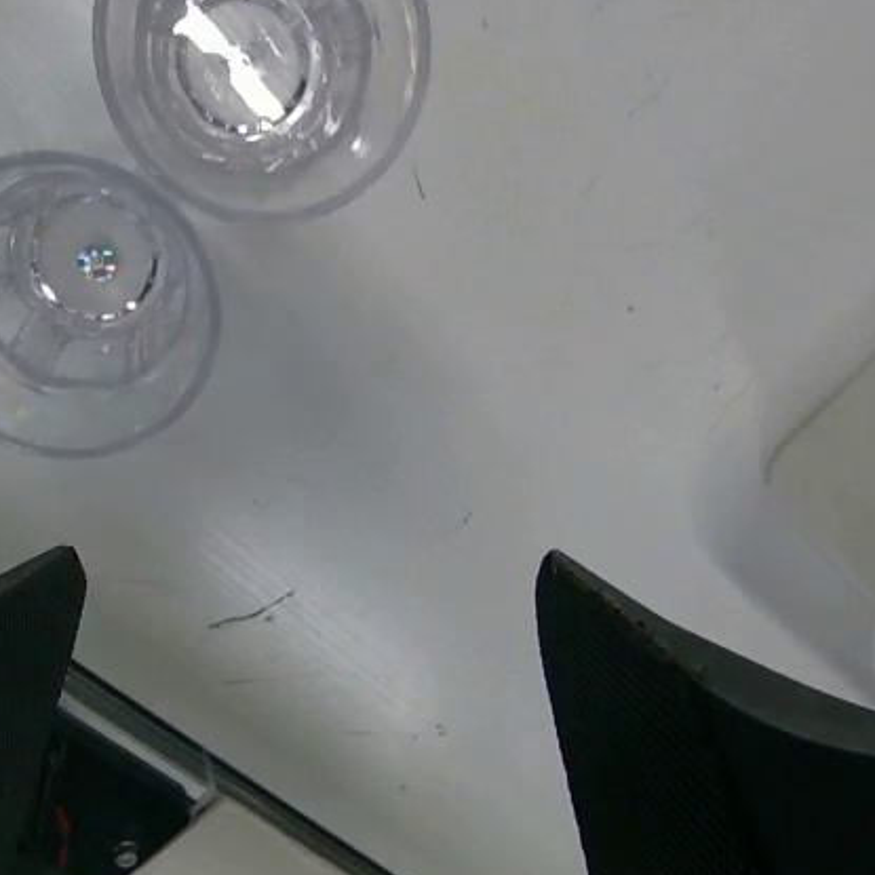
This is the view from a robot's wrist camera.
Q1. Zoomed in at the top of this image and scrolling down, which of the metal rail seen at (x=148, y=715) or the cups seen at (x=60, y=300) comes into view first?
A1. the cups

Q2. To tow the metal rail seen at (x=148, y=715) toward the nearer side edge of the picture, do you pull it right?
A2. no

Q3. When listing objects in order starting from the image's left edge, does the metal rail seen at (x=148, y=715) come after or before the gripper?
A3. before

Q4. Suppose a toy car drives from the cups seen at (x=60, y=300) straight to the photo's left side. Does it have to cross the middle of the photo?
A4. no

